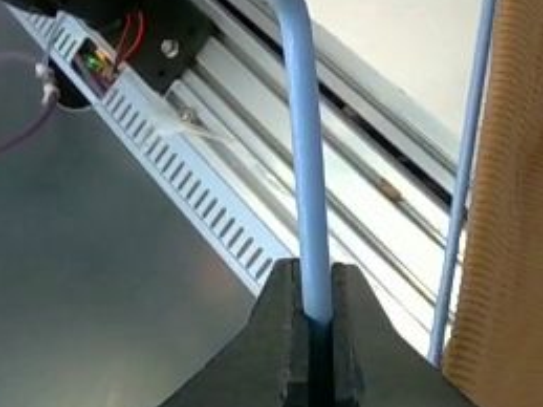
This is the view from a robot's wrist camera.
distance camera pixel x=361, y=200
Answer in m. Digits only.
0.525
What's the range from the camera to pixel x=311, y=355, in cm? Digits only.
10.0
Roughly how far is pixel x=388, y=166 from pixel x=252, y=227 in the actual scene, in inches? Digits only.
4.3
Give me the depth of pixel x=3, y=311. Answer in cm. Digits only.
70.3
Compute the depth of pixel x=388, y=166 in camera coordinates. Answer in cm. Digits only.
51.8
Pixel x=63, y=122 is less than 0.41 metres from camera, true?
no
